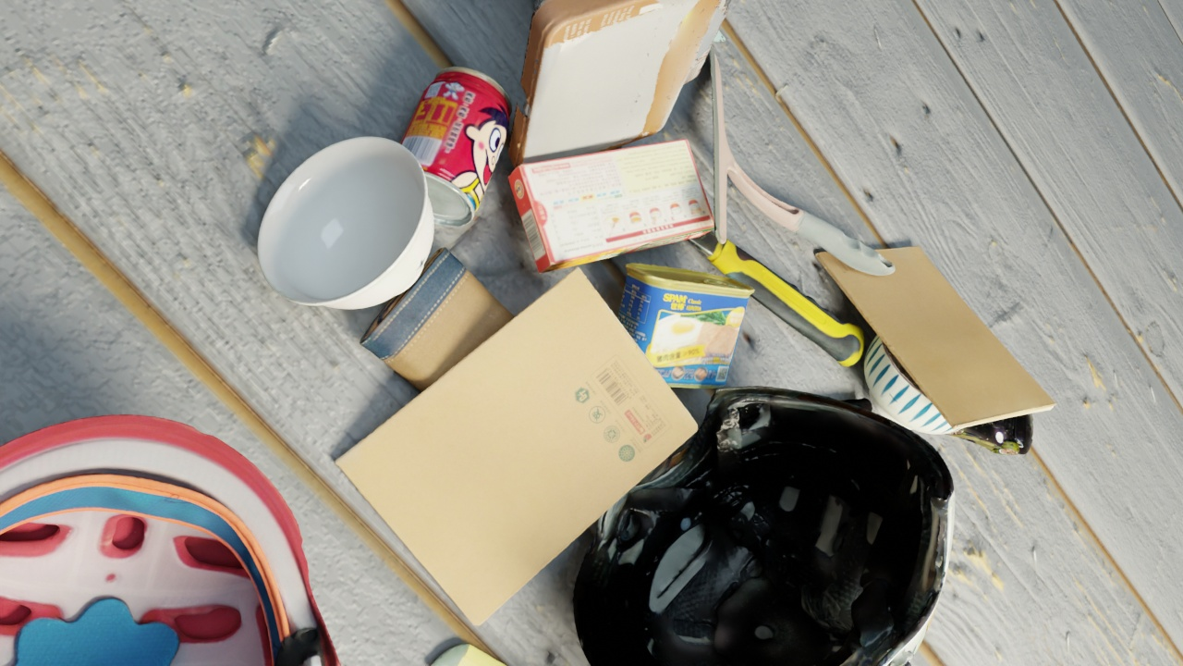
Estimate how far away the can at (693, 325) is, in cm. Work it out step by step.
Opposite edges: (618, 318), (743, 318)
Physical span ≈ 9.7 cm
Apparent span = 743 - 618 = 125 px
Focal length ≈ 850 px
Distance = focal length · physical span / apparent span = 850 · 9.7 / 125 = 66.0 cm
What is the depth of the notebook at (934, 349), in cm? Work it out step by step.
Opposite edges: (815, 254), (1053, 405)
Physical span ≈ 26.4 cm
Apparent span = √((1053 - 815)² + (405 - 254)²) = 282 px
Distance = focal length · physical span / apparent span = 850 · 26.4 / 282 = 79.6 cm
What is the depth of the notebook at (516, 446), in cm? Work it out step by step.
Opposite edges: (404, 546), (641, 352)
Physical span ≈ 20.9 cm
Apparent span = √((641 - 404)² + (546 - 352)²) = 306 px
Distance = focal length · physical span / apparent span = 850 · 20.9 / 306 = 58.1 cm
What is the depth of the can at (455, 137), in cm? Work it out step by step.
Opposite edges: (495, 81), (436, 224)
Physical span ≈ 10.8 cm
Apparent span = √((495 - 436)² + (224 - 81)²) = 155 px
Distance = focal length · physical span / apparent span = 850 · 10.8 / 155 = 59.2 cm
